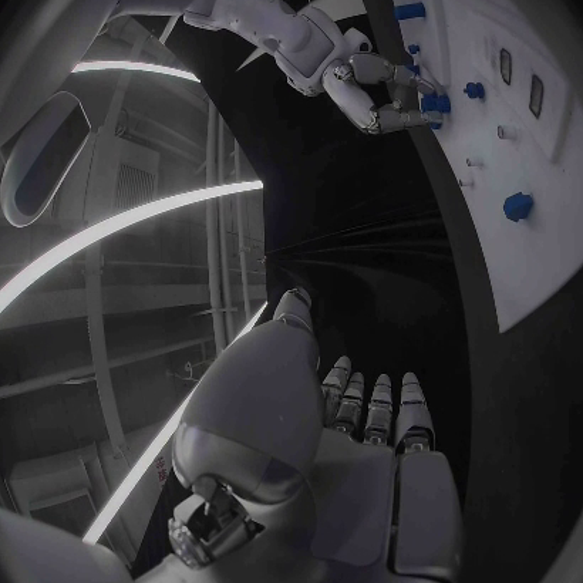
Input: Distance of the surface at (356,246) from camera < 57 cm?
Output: no
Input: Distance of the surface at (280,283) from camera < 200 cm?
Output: yes
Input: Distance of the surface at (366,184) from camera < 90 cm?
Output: no
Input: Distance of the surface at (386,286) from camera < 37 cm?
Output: no
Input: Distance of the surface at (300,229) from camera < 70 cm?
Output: no
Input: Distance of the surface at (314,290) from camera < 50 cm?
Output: no
